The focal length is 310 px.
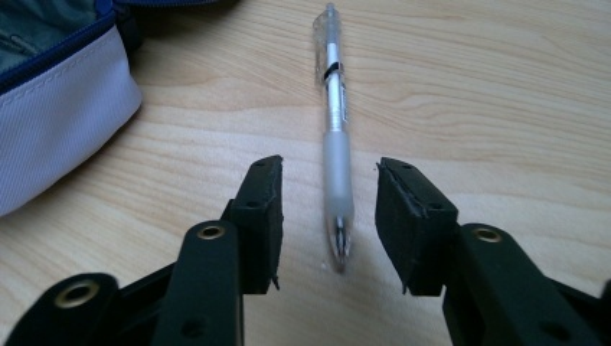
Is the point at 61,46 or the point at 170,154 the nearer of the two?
the point at 61,46

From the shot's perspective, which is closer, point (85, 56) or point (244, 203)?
point (244, 203)

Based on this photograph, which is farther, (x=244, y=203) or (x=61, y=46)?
(x=61, y=46)

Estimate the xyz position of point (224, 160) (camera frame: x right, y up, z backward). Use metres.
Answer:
(-0.037, 0.005, -0.143)

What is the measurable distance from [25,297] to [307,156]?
0.122 metres

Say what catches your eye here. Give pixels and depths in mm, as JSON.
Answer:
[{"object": "pen", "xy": [332, 137], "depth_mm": 142}]

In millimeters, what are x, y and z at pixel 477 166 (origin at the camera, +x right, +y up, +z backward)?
(77, 3, -139)

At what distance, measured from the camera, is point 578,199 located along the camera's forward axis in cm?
13.1

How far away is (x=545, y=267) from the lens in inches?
4.65

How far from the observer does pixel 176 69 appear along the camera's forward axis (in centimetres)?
17.2

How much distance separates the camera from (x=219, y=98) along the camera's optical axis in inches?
6.33

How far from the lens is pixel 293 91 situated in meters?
0.162

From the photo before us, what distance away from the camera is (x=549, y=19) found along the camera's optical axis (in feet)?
0.613

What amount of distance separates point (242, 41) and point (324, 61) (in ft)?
0.175

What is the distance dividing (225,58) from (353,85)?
0.073 m

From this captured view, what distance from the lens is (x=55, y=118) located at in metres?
0.118

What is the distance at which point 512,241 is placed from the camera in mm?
66

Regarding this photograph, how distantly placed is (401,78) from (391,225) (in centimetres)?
10.4
